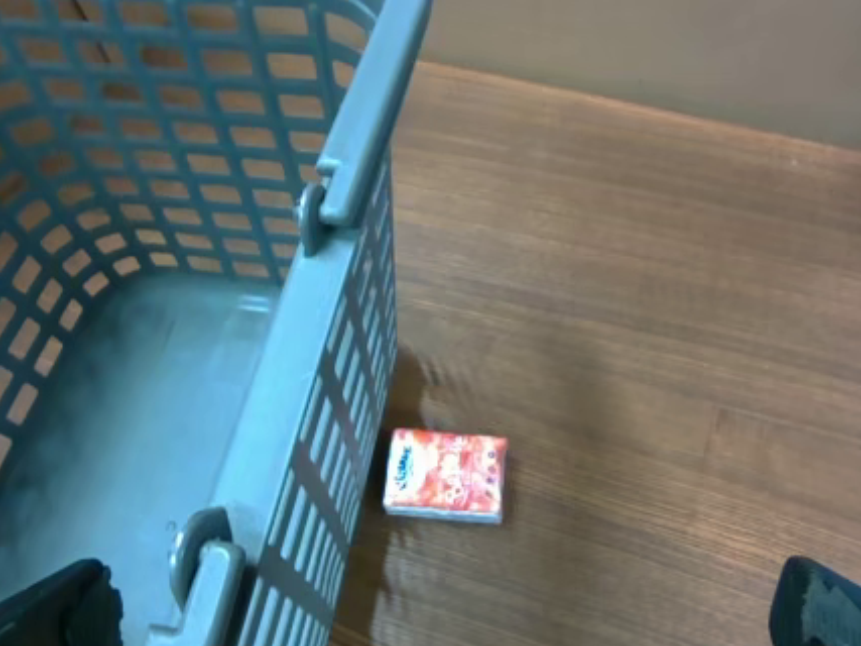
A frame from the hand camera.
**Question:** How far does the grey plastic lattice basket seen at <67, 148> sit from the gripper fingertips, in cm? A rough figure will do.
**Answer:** 41 cm

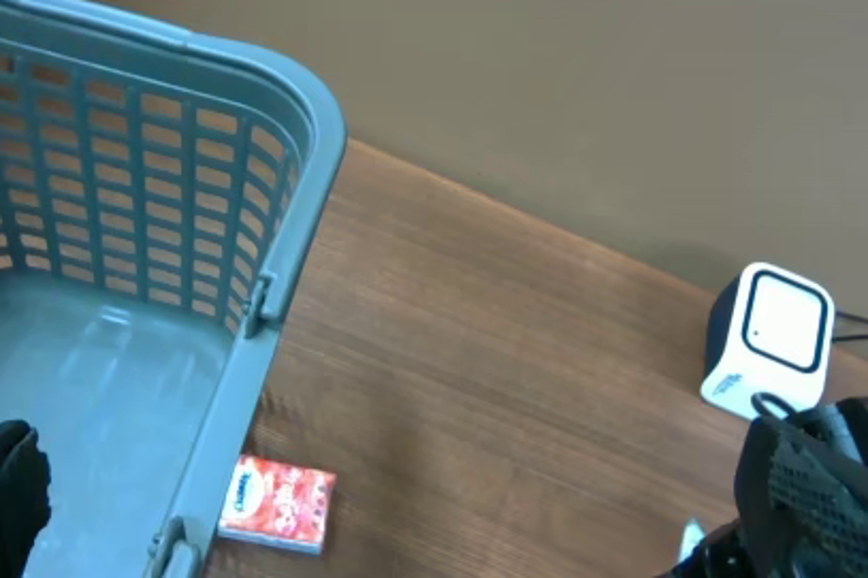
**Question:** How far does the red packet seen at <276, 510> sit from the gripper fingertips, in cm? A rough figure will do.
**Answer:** 42 cm

